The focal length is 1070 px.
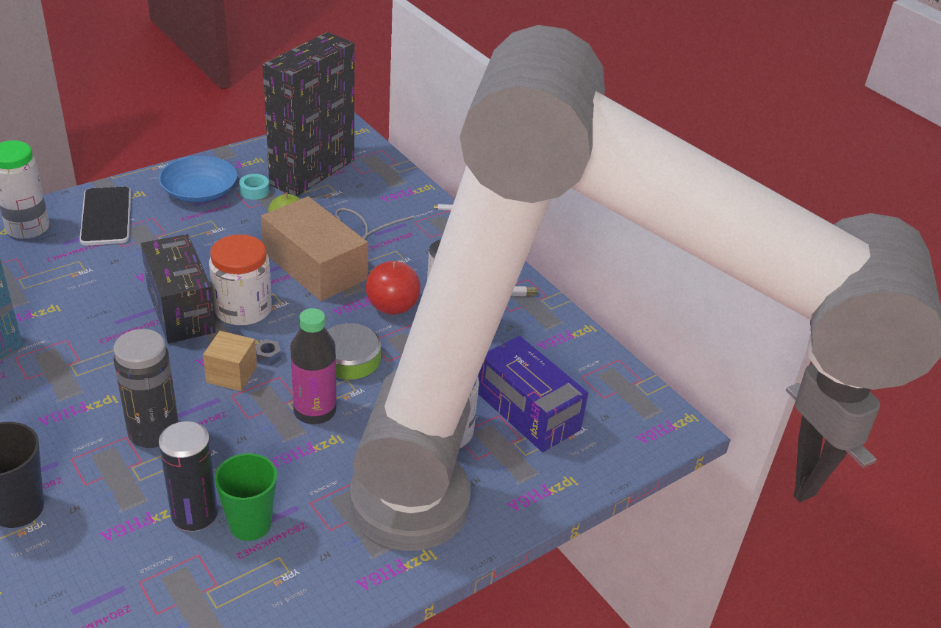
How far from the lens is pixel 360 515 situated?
122.5 cm

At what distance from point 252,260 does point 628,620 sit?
99.5 centimetres

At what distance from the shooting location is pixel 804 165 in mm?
3255

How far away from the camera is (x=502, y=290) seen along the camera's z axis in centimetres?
101.0

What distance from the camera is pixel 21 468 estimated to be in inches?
45.41

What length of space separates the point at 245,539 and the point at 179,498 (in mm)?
92

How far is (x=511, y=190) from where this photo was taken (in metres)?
0.90

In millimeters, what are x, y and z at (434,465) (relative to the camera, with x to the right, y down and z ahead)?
(-39, 162, 1141)

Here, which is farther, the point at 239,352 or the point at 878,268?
the point at 239,352

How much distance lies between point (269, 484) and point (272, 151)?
69.2 cm

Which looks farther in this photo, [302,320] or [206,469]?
[302,320]

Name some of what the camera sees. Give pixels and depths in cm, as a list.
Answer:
- can [189,475]: 116.3 cm
- jar [240,279]: 144.6 cm

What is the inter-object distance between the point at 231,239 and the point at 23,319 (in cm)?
30.9

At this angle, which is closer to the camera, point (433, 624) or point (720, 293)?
point (720, 293)

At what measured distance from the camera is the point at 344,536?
4.064 feet

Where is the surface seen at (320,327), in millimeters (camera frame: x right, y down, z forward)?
(-181, 16, 1287)

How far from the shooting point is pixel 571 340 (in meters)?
1.53

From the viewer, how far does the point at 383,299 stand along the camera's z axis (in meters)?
1.50
